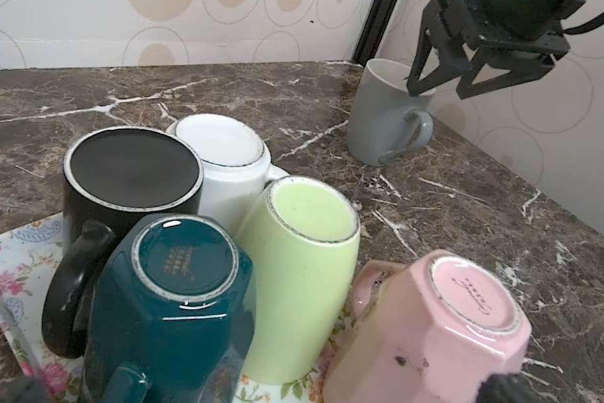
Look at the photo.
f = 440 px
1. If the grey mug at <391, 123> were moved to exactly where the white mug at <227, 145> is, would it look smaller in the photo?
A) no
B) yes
A)
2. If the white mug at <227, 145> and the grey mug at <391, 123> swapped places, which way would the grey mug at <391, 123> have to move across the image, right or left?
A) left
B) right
A)
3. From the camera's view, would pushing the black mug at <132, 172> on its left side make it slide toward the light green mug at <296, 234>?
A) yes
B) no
A)
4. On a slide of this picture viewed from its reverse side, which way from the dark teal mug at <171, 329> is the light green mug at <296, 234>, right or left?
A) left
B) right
A)
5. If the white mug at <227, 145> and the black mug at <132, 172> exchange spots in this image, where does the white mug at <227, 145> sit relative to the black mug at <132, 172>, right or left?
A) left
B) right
A)
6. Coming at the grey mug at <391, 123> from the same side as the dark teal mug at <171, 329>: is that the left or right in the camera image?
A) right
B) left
B)
